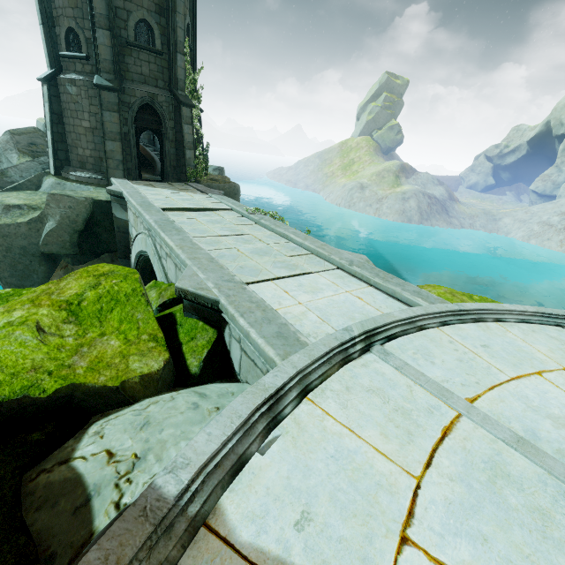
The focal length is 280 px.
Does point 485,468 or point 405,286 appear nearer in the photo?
point 485,468

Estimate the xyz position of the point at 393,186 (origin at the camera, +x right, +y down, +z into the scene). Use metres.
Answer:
(18.32, -15.84, 46.72)

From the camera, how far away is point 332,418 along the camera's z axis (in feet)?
9.78

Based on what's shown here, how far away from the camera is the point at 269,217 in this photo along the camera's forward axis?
10.3m

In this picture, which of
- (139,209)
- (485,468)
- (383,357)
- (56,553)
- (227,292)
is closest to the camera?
(56,553)

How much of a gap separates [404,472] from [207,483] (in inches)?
68.3

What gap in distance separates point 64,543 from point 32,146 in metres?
21.0

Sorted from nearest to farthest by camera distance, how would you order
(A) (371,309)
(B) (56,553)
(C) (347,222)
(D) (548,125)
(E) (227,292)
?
(B) (56,553) → (E) (227,292) → (A) (371,309) → (C) (347,222) → (D) (548,125)

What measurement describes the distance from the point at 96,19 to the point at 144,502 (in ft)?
55.5

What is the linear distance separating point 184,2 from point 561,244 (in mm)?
49209

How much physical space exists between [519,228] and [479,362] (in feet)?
167

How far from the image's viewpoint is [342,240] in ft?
135

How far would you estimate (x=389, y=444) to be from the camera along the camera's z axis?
279 centimetres

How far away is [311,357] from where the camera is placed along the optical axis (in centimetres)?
354

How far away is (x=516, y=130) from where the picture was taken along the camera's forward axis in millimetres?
65562

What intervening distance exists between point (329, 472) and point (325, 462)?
9cm

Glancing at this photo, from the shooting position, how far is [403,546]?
80.9 inches

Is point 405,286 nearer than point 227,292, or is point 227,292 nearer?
point 227,292

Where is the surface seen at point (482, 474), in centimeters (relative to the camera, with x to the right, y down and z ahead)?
(186, 179, 263)

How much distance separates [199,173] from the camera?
15.8 metres

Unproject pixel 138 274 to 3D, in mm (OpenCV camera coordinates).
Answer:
(-2772, -161, 5426)

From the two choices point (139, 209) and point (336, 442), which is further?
point (139, 209)

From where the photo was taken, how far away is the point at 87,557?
5.42 feet
